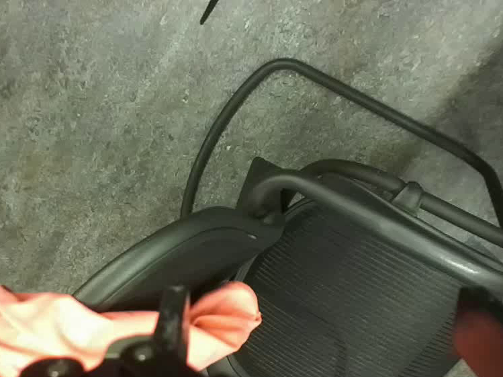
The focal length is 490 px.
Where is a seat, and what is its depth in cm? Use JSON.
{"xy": [356, 274], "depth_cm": 87.1}
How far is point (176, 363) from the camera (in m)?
0.11
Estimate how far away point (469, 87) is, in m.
1.09
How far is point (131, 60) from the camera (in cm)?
123.1
